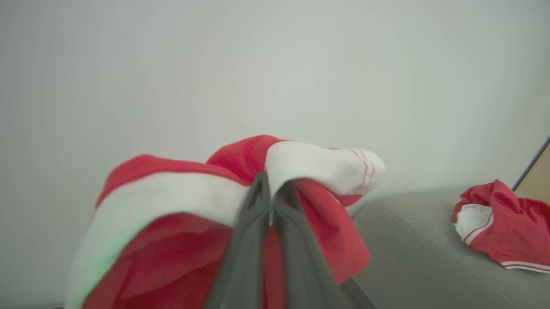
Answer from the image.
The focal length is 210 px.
Can you tell me whether the spot at column 429, row 119 or the spot at column 374, row 17 is closer to the camera?
Answer: The spot at column 374, row 17
What depth would a depth sensor at the camera report for the spot at column 493, row 60?
Answer: Approx. 23.8 in
I'm checking: the spot at column 372, row 26 further than 9 in from the camera?
Answer: Yes
